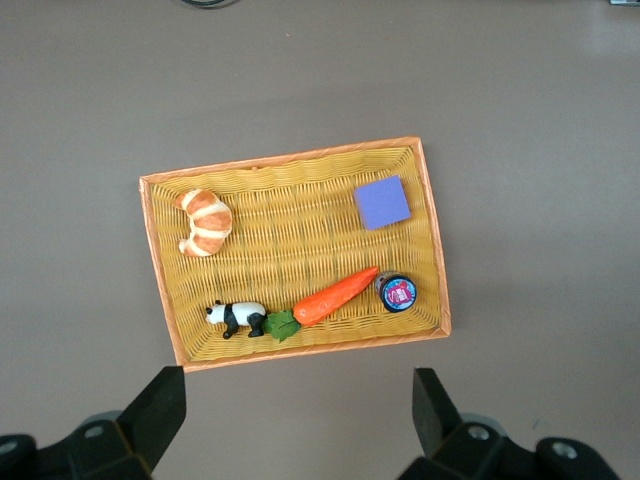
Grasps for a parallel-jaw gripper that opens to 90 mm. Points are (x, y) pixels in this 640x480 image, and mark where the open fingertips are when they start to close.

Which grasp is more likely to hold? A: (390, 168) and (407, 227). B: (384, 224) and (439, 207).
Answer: A

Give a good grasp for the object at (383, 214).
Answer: [[352, 212], [407, 194]]

